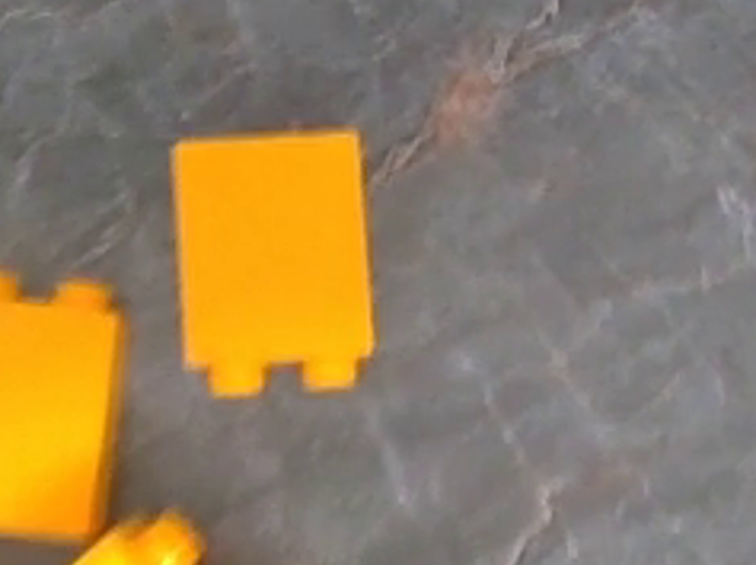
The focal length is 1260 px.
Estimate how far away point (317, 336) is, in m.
0.210
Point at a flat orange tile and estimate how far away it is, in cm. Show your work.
Position in the image: (272, 253)
Opposite edges: (266, 136), (280, 366)
Apparent span = sqrt((280 - 266)**2 + (366 - 136)**2) = 230 px
Physical span ~ 3.9 cm
Depth = focal length * physical span / apparent span = 1260 * 3.9 / 230 = 21.4 cm
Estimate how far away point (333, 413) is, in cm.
22.5
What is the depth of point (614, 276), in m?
0.229
